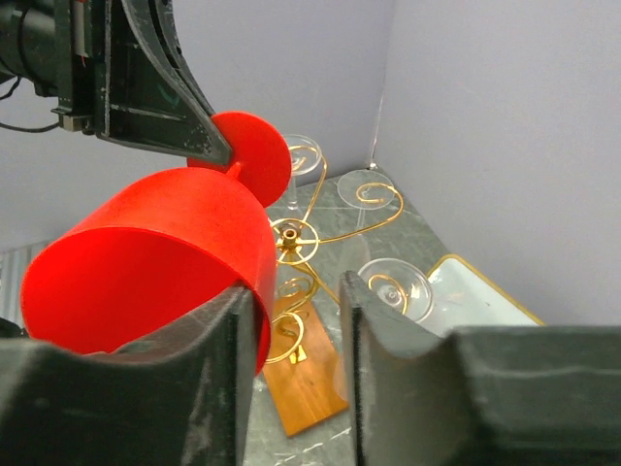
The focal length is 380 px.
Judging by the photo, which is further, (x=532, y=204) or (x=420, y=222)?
(x=420, y=222)

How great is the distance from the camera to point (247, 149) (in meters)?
0.26

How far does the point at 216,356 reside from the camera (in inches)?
2.96

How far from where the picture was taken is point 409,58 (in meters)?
0.72

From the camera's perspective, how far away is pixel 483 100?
23.24 inches

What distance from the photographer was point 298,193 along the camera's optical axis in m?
0.88

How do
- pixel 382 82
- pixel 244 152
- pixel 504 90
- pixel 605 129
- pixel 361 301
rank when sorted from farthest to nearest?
1. pixel 382 82
2. pixel 504 90
3. pixel 605 129
4. pixel 244 152
5. pixel 361 301

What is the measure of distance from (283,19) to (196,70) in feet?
0.56

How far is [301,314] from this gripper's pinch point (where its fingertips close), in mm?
525

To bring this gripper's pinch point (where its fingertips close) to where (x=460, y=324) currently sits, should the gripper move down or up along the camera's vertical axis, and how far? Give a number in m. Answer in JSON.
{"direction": "down", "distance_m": 0.124}

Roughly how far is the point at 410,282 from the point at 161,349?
294mm

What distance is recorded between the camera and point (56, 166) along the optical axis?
65.7 centimetres

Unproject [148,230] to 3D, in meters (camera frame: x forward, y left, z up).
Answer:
(0.114, 0.051, 0.000)

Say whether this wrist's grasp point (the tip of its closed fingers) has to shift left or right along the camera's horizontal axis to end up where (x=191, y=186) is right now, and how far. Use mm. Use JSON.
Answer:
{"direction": "left", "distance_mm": 47}

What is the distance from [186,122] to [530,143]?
19.11 inches

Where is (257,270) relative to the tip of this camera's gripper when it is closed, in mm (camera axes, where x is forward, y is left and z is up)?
(-12, 19, 2)

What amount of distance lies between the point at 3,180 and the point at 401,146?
2.465ft

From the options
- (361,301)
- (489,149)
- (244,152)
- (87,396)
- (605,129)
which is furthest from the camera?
(489,149)

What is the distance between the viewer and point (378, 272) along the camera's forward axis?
13.64 inches

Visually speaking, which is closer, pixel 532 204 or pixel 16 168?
pixel 532 204

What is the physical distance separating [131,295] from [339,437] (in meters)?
0.49

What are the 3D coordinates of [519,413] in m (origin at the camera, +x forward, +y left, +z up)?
(0.035, -0.019, -0.017)

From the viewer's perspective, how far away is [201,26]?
1.947ft

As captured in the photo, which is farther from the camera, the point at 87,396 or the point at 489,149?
the point at 489,149

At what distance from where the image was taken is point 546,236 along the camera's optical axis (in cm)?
55.5

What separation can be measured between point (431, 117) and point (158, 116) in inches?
22.96

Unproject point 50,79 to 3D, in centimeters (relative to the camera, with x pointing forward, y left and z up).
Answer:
(24.7, 17.5, 9.9)
